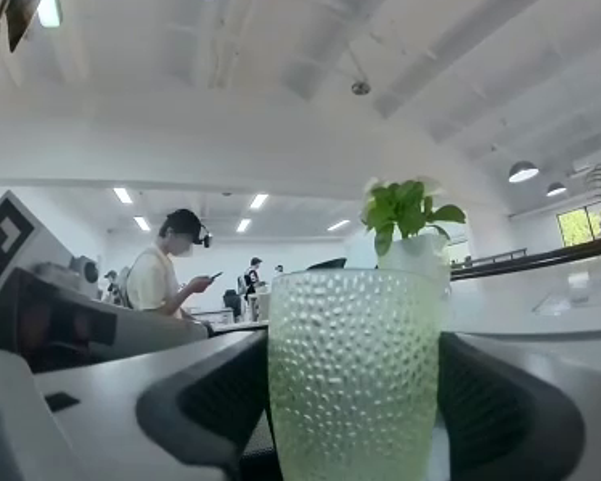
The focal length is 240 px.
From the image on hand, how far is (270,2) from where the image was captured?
1.759 m

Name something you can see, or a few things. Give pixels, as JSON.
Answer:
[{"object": "pale green dimpled glass cup", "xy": [352, 399]}]

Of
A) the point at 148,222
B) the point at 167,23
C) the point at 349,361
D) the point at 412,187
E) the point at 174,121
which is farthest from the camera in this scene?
the point at 148,222

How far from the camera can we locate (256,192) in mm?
2994

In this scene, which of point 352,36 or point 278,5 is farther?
point 352,36

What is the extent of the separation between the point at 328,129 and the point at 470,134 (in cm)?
257.8

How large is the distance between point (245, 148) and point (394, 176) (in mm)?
2495

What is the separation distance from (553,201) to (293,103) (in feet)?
19.630

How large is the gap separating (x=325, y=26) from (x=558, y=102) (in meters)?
3.789

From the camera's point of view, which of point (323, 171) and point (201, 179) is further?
point (323, 171)

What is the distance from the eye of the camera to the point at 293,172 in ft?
10.362

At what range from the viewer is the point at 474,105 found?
111.35 inches

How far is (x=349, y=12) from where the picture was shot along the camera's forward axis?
186.9 centimetres

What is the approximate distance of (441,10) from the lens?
1673mm

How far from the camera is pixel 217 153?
107.96 inches

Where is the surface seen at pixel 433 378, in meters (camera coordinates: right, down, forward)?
(0.046, 0.053, 0.074)

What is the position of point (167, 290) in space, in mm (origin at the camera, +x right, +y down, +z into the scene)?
(-696, 262, 1240)

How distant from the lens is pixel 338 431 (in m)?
0.072
